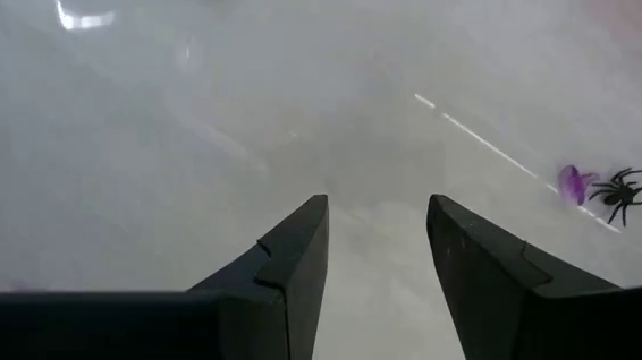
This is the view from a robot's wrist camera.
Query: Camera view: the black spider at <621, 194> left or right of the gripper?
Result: right
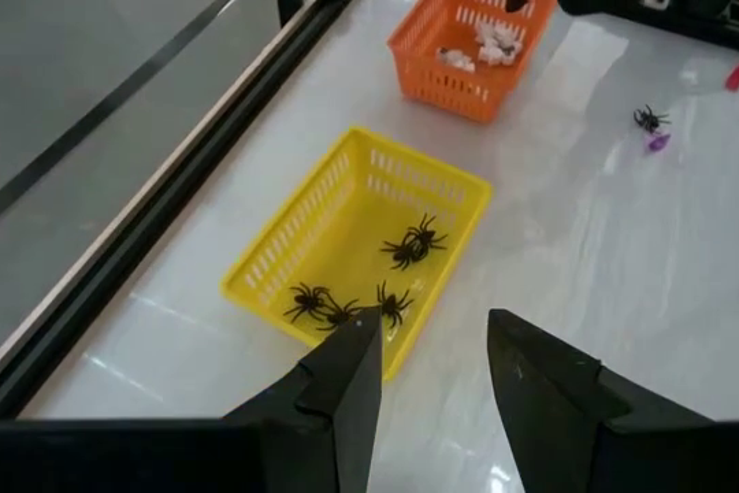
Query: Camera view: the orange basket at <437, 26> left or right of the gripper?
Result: right
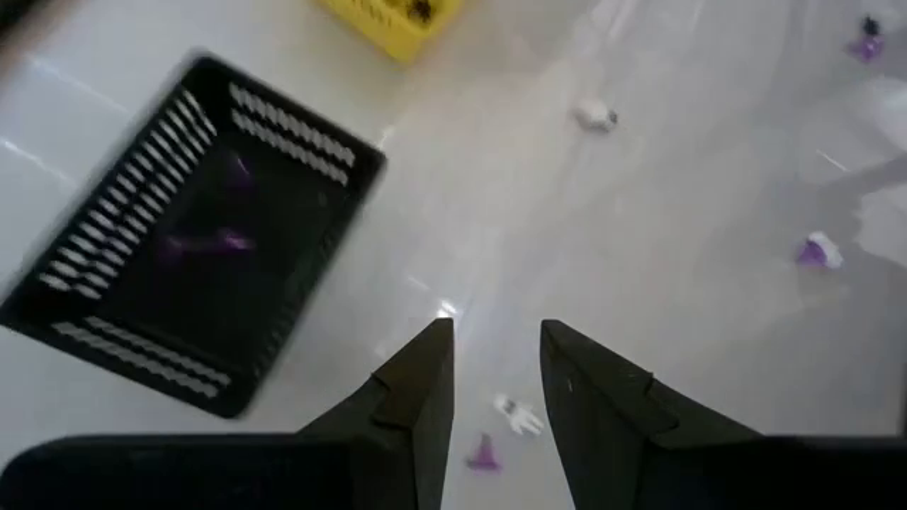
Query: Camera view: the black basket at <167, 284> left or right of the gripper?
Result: left
